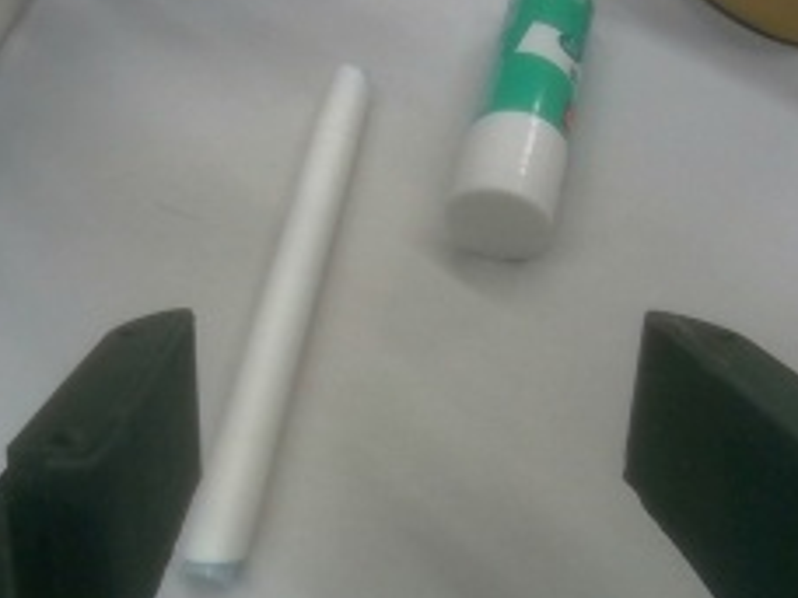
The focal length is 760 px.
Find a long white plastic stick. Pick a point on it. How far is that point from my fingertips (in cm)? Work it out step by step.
Where the fingertips would meet: pixel (405, 352), depth ≈ 11.2 cm
Long white plastic stick: pixel (288, 323), depth ≈ 18.0 cm
Ahead = object depth - fingertip depth = 18.0 - 11.2 = 6.8 cm
Right of the fingertips ≈ -2.2 cm
Down from the fingertips ≈ -0.3 cm
Total distance = sqrt(ahead^2 + right^2 + down^2) = sqrt(6.8^2 + (-2.2)^2 + (-0.3)^2) = 7.2 cm
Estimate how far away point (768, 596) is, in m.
0.072
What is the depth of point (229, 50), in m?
0.244
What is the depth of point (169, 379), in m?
0.085
